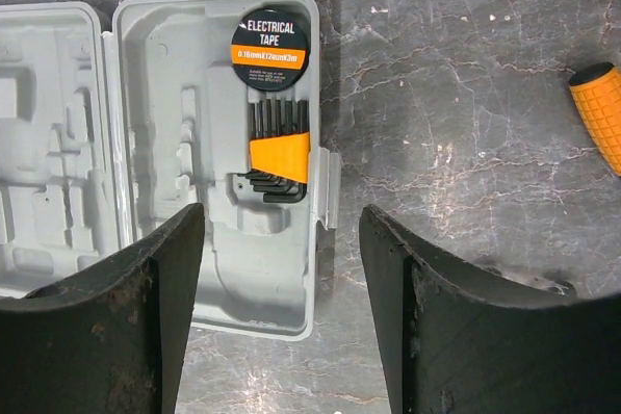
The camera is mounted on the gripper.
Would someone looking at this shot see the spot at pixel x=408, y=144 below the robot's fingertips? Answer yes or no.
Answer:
No.
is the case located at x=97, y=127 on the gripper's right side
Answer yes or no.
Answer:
No.
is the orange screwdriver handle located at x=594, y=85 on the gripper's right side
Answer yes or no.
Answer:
Yes.
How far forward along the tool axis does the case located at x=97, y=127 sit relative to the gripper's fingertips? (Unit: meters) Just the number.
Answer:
0.105
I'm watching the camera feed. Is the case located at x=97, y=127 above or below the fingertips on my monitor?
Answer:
Above.
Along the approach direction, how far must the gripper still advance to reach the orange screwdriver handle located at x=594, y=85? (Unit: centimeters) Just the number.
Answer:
6.4
